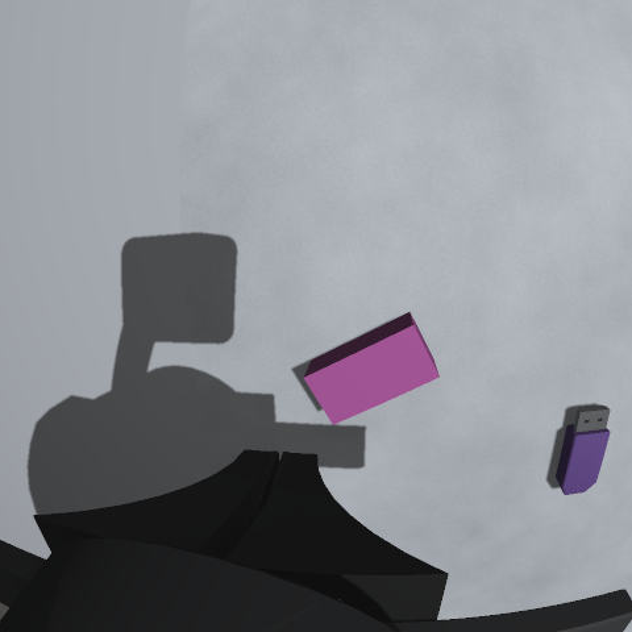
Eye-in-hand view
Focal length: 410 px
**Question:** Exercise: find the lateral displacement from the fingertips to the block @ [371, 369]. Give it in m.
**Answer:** 0.023 m right

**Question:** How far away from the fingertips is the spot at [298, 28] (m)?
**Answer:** 0.135 m

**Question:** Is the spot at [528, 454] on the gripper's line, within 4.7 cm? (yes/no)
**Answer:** no

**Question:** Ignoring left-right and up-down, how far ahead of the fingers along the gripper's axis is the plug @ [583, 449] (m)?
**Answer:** 0.036 m

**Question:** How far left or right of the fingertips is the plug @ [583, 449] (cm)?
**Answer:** 10.7 cm right

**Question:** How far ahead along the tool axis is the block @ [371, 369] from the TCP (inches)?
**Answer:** 1.3 in

